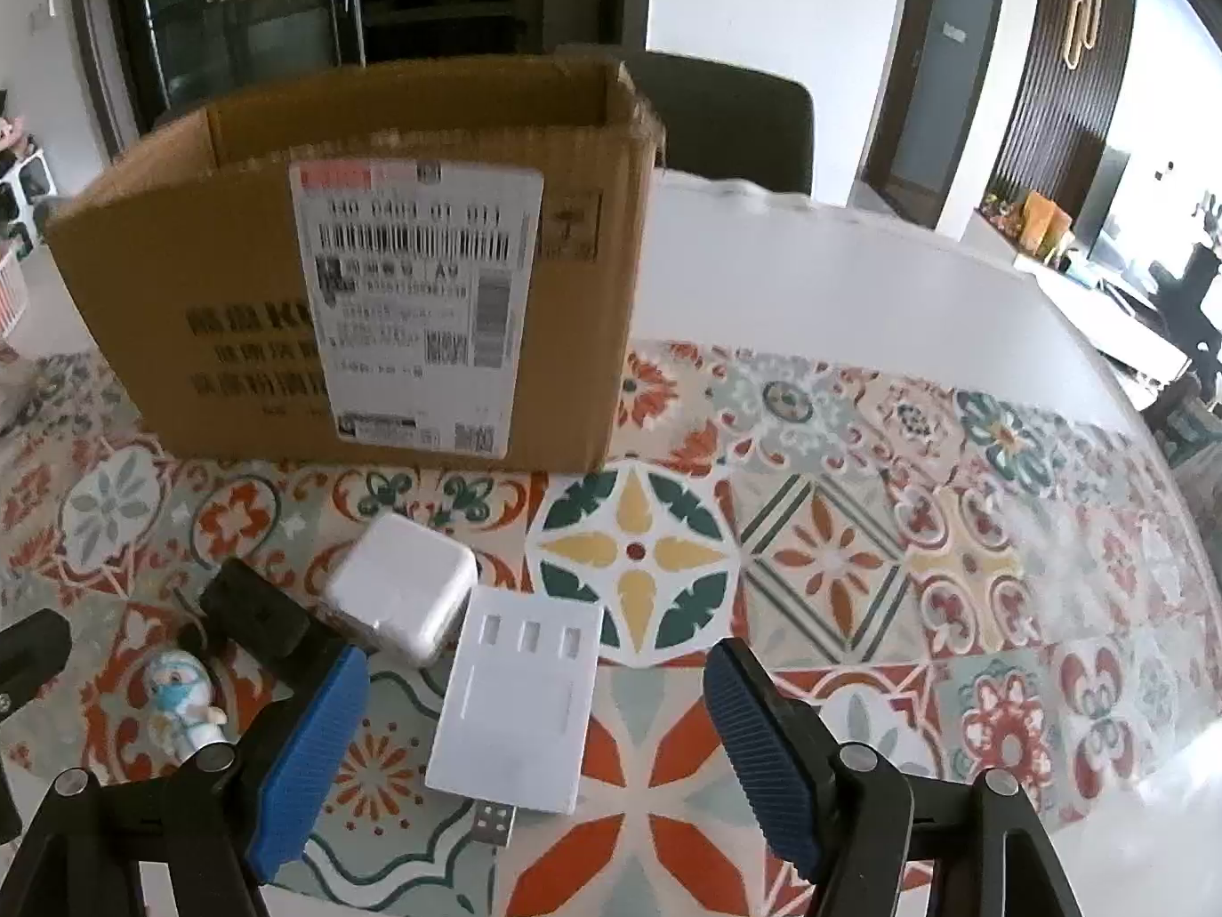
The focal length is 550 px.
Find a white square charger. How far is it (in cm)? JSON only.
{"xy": [403, 592], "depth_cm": 18.4}
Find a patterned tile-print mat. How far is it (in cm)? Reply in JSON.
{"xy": [839, 566], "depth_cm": 22.2}
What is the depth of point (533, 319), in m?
0.17
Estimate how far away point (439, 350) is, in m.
0.19
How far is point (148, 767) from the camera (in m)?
0.16
